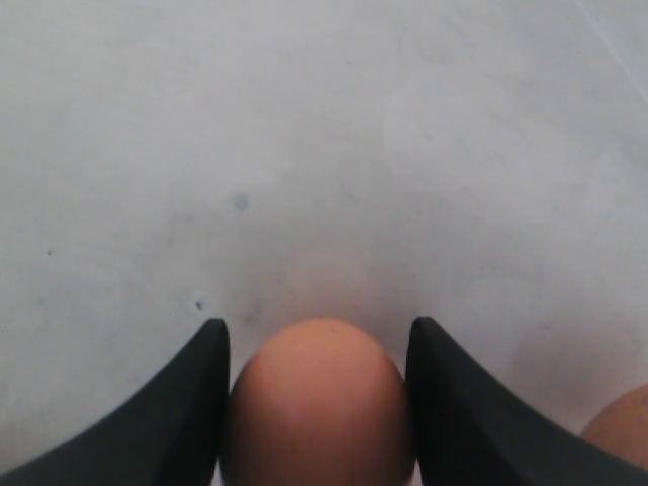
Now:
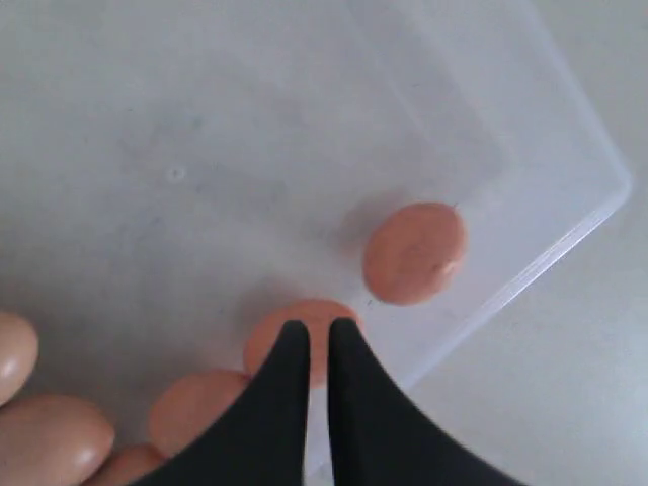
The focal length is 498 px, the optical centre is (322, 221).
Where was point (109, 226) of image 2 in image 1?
[115, 378]
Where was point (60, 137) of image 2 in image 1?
[26, 242]
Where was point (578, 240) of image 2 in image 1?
out of view
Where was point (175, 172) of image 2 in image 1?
[211, 292]
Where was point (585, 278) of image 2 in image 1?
out of view
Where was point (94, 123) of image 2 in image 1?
[75, 217]
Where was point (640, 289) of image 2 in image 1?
out of view
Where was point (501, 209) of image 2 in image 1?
out of view
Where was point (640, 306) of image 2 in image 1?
out of view
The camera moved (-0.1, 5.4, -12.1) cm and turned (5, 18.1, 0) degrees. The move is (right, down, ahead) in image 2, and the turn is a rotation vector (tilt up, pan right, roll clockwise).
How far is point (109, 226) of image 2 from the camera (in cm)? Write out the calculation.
In image 1: (115, 378)
Lens distortion: small
Corrected for the turn = (115, 378) rotated by (-5, -18.1, 0) degrees = (-120, 469)
Shift in y = 469 - 226 = 243 px
Pixels from centre = 469 - 221 = 248 px
Depth = (focal length × move down - pixels from centre × move ahead) / shift = (498 × 5.4 - 248 × (-12.1)) / 243 = (2689.2 - (-3000.8)) / 243 = 5690 / 243 = 23.4 cm
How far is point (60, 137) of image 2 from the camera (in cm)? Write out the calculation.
In image 1: (26, 242)
Lens distortion: small
Corrected for the turn = (26, 242) rotated by (-5, -18.1, 0) degrees = (-252, 300)
Shift in x = -252 - 60 = -312 px
Pixels from centre = -252 - 322 = -574 px
Depth = (focal length × move right - pixels from centre × move ahead) / shift = (498 × (-0.1) - (-574) × (-12.1)) / (-312) = (-49.8 - 6945.4) / (-312) = -6995.2 / (-312) = 22.4 cm
